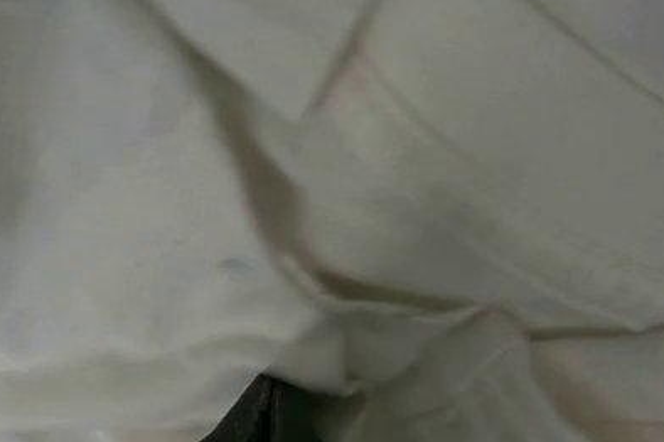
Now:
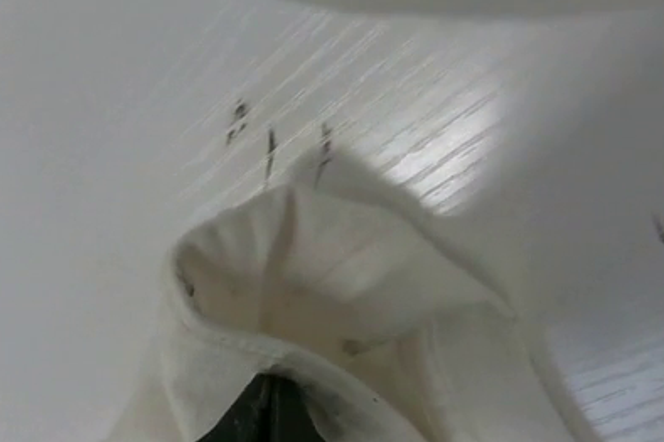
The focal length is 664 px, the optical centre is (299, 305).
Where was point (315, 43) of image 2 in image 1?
out of view
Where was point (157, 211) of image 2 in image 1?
out of view
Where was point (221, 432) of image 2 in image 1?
on the gripper
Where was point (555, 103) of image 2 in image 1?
out of view
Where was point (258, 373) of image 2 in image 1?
moved
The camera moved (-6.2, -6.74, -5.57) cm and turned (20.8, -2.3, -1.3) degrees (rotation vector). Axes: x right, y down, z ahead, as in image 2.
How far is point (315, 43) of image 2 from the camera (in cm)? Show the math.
In image 1: out of view, so can't triangulate
Depth by eye ≈ 13.6 cm
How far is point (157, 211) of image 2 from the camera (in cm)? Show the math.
In image 1: out of view, so can't triangulate
Depth by eye ≈ 17.2 cm
